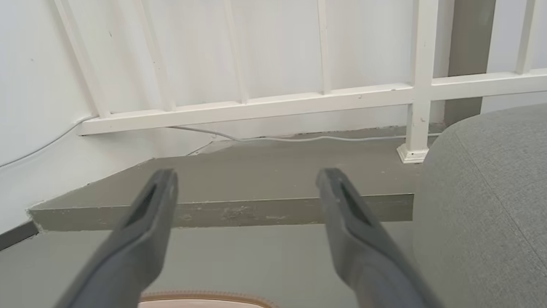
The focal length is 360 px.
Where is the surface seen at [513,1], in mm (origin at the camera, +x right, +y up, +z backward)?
(554, 353, -863)

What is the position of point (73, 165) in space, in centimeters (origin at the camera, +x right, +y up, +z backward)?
(-55.1, -3.2, -92.9)

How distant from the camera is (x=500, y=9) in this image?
87.5 centimetres

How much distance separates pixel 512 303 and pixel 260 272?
481 mm

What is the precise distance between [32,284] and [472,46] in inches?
46.81

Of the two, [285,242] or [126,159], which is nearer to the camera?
[285,242]

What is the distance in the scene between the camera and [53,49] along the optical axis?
2.664 ft

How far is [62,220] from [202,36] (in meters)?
0.640

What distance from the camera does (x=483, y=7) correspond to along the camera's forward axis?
875 millimetres

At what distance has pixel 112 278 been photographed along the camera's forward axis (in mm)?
70

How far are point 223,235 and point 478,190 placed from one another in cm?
55.8

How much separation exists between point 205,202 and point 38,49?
0.547 metres

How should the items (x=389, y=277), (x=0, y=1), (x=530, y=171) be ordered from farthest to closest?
(x=0, y=1), (x=530, y=171), (x=389, y=277)

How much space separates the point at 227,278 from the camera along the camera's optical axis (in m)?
0.706

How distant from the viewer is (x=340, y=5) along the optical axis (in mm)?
953

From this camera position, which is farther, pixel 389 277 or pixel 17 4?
pixel 17 4

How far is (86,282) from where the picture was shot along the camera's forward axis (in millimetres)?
68

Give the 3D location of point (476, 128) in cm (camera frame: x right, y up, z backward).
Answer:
(24.9, 3.2, -46.2)

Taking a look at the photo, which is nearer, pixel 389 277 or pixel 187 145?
pixel 389 277

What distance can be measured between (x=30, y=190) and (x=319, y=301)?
778mm

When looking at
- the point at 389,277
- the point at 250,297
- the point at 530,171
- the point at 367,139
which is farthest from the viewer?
the point at 367,139

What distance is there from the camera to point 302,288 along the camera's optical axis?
2.190 ft

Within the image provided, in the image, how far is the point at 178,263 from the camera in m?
0.757
